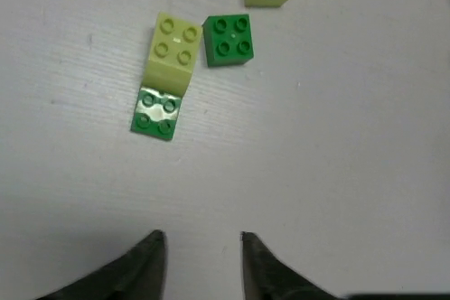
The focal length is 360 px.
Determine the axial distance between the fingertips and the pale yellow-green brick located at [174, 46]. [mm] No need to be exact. Around 151 millimeters
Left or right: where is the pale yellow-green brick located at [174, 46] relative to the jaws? Left
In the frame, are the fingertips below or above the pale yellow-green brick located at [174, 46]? Below
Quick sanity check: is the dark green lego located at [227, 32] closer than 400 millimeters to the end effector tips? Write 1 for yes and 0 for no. 1
